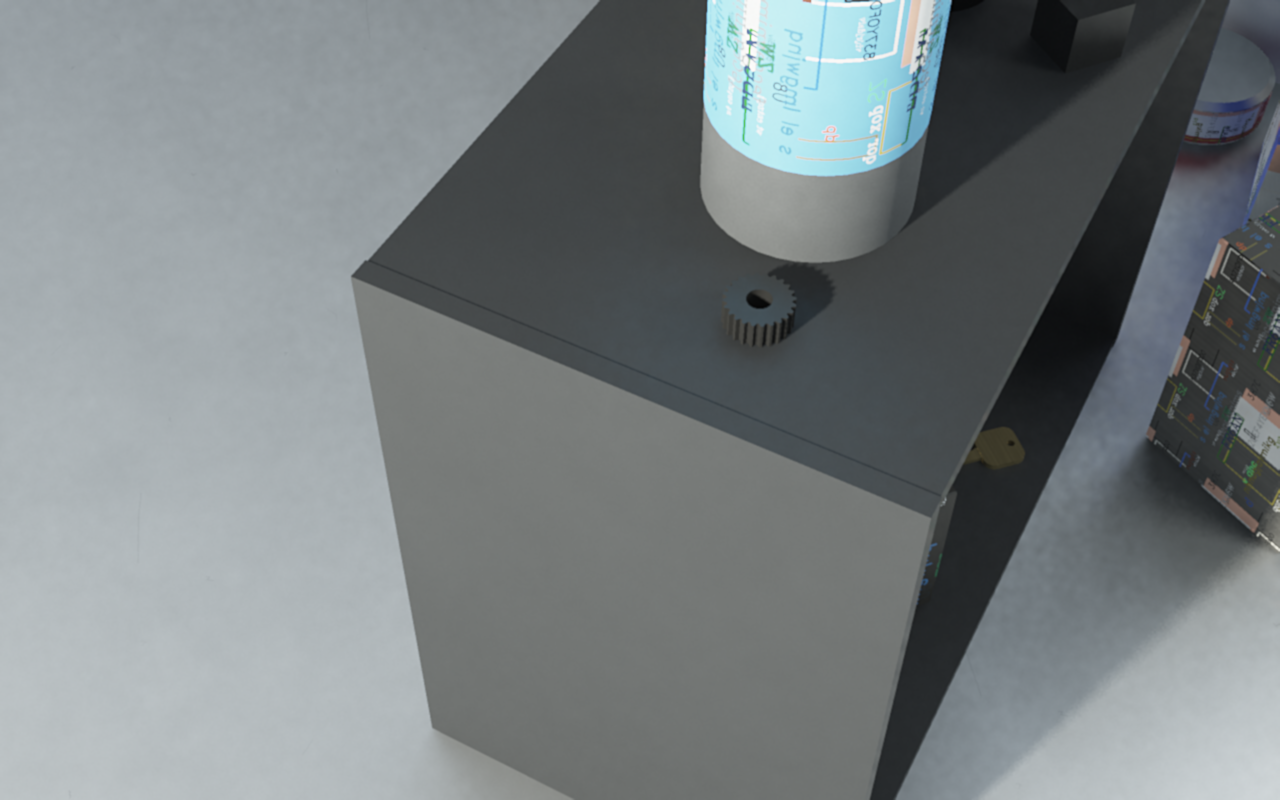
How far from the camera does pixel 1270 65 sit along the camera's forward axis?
1.075m

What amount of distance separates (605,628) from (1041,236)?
22.1 cm

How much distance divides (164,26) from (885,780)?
70.8cm

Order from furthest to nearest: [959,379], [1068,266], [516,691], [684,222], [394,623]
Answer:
1. [1068,266]
2. [394,623]
3. [516,691]
4. [684,222]
5. [959,379]

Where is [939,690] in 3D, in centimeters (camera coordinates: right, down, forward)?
(14.4, 13.9, 81.5)

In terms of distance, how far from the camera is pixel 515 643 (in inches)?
27.72

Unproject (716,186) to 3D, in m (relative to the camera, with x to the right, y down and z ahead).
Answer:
(0.026, -0.073, 0.578)

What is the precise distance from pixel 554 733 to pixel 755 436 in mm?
267

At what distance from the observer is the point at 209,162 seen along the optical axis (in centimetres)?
106.1

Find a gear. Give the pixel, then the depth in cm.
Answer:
(758,309), 55.0 cm

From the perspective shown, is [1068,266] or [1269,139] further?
[1269,139]

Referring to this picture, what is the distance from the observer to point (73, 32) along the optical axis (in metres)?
1.142

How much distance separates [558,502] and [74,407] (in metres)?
0.433

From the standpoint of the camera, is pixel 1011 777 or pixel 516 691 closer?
pixel 516 691

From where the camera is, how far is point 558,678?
0.707 m

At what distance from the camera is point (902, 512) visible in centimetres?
51.4

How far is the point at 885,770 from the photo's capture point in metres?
0.788

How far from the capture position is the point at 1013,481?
89.5cm
